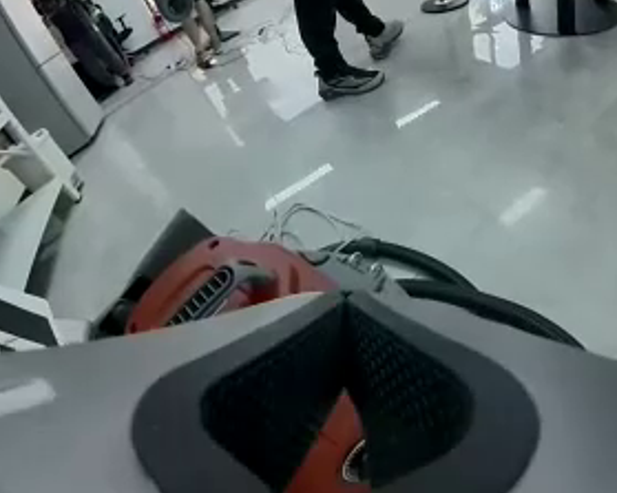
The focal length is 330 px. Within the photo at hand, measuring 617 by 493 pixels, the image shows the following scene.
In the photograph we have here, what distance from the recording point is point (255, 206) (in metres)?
1.068

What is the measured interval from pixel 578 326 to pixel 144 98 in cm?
297.6

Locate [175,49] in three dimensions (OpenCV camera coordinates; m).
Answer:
(-1.617, -2.167, 3.311)

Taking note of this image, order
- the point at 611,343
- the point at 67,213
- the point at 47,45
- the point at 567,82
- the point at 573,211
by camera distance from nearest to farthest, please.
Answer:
1. the point at 611,343
2. the point at 573,211
3. the point at 567,82
4. the point at 67,213
5. the point at 47,45

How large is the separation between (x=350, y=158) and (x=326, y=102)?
1.343 feet

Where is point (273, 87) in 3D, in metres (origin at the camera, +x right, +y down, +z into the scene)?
(-0.198, -0.798, 1.570)

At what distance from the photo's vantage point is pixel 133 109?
2.349 m

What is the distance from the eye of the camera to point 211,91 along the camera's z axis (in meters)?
1.892

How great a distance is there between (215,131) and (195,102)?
1.784 ft

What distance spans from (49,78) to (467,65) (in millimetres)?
2550

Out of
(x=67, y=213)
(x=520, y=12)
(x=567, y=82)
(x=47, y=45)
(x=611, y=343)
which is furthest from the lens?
(x=47, y=45)

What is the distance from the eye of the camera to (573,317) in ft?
1.701

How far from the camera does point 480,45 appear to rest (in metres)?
1.077

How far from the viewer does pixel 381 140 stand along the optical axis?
100.3cm

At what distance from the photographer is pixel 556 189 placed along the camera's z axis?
65.1cm

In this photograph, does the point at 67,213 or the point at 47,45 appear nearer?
the point at 67,213

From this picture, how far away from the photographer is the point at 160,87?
8.075 feet

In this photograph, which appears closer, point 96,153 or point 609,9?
point 609,9

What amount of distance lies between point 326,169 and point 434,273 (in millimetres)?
509

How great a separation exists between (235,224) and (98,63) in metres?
3.288

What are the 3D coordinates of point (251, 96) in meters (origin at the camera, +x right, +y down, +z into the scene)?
(-0.317, -0.765, 1.613)

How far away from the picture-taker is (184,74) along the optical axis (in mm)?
2420
